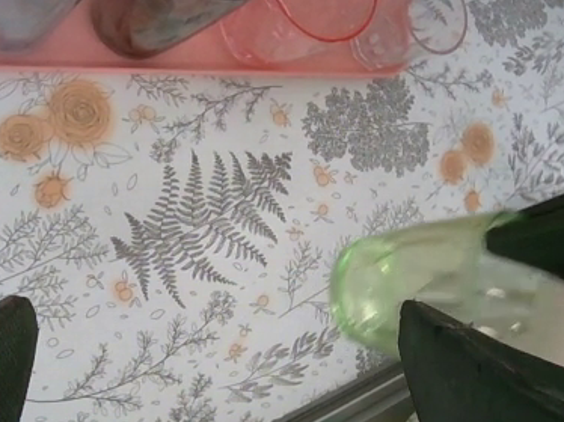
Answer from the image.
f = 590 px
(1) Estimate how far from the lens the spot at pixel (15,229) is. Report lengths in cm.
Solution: 35.4 centimeters
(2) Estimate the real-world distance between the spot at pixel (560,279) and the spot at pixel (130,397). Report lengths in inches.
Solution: 10.5 inches
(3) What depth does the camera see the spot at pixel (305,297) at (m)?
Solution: 0.463 meters
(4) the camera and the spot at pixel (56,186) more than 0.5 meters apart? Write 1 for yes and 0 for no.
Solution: 0
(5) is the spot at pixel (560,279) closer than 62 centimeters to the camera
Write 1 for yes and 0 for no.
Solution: 1
